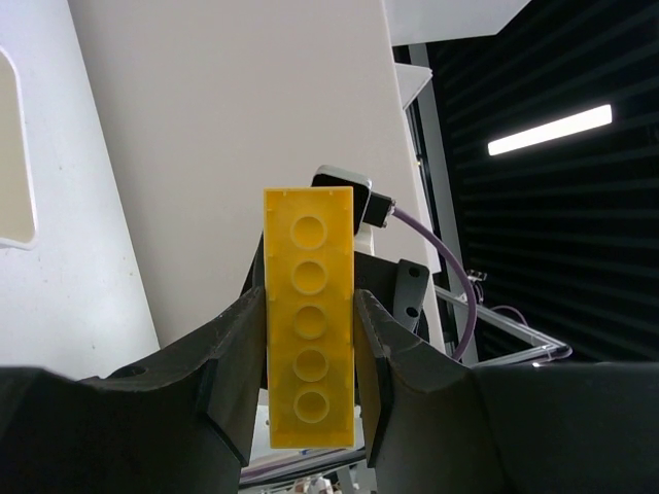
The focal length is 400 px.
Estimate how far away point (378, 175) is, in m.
0.772
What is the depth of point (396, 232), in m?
0.786
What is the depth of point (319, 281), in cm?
13.9
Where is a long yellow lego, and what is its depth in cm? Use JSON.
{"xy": [307, 228], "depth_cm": 13.8}
